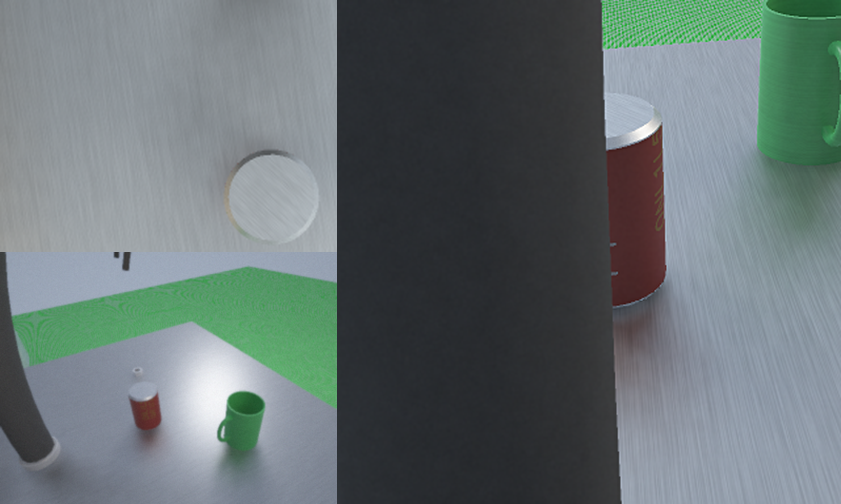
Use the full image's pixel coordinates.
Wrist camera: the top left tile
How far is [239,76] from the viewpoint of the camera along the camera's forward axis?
504mm

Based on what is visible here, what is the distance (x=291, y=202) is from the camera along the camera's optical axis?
1.243ft

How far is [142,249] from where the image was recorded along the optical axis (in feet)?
1.653

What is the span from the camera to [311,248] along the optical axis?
478 mm

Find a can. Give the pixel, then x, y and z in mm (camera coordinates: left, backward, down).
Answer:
(271, 197), at (-79, -382, 55)

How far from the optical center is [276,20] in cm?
50.3

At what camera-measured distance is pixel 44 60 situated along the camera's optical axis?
1.753 feet
